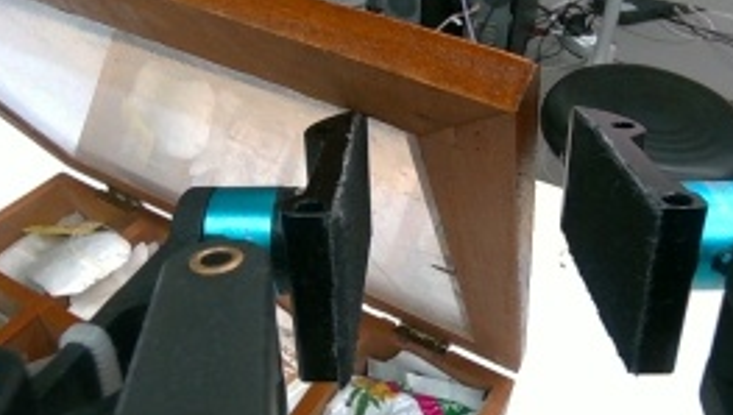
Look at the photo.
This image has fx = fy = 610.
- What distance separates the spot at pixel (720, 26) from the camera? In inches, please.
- 80.1 in
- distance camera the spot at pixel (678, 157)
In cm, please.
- 79.4 cm
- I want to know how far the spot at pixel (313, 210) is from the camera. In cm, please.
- 8.4 cm
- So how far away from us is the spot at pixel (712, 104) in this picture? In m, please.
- 0.880 m
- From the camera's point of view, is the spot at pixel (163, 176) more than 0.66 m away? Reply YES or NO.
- NO
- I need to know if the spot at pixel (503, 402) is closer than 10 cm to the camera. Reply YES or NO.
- NO
